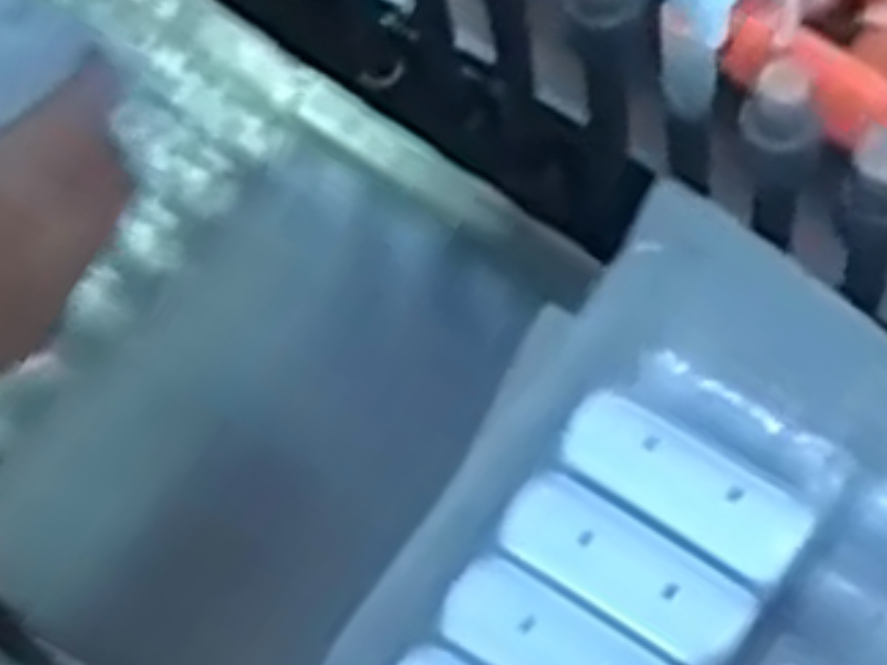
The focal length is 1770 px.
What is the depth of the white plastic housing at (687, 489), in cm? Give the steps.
Opposite edges: (574, 412), (796, 554)
Physical span ≈ 7.6 cm
Apparent span = √((796 - 574)² + (554 - 412)²) = 264 px
Depth = focal length × physical span / apparent span = 1770 × 7.6 / 264 = 51.0 cm
